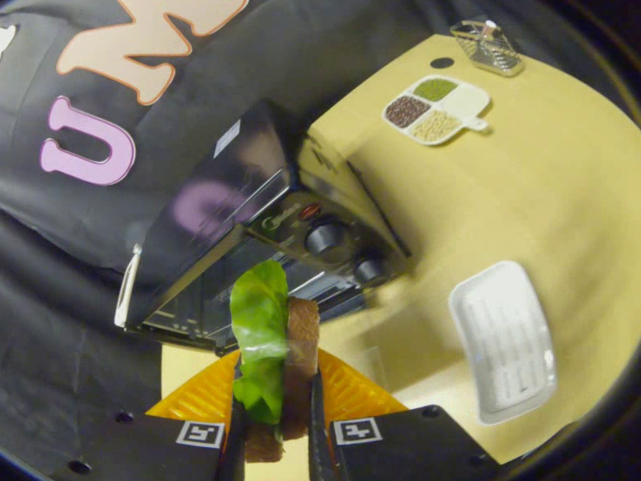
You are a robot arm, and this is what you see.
Measured from the camera, the black toaster oven near (238, 225) is 6.6in away.
The orange ribbed mat near (350, 394) has a depth from the camera of 3.5in.
Along the camera's viewing axis, the sandwich near (275, 349) is 4.0in out.
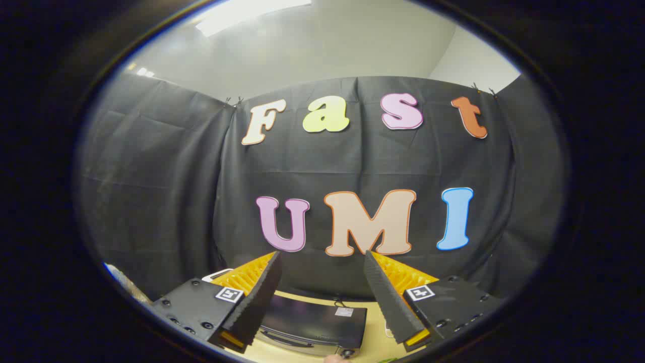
Measured from the camera, the point at (440, 86) is 21.3in away.
The point at (339, 257) has a depth from the camera of 25.1in.
Along the camera's viewing axis, the point at (266, 238) is 29.7in out.
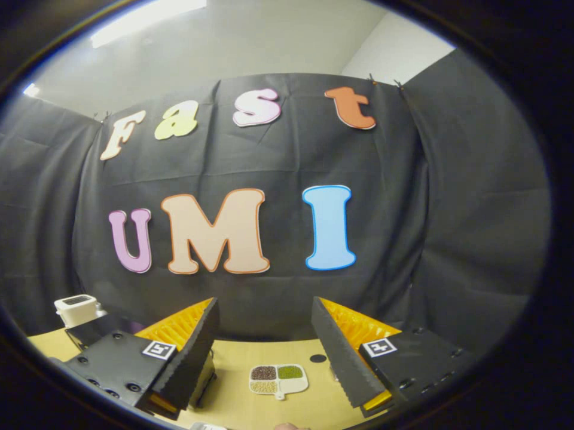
Measured from the camera, the wooden table near (235, 358) is 17.5in away.
The point at (379, 228) has a depth from the camera of 24.1in.
Along the camera's viewing axis, the point at (271, 138) is 25.2in out.
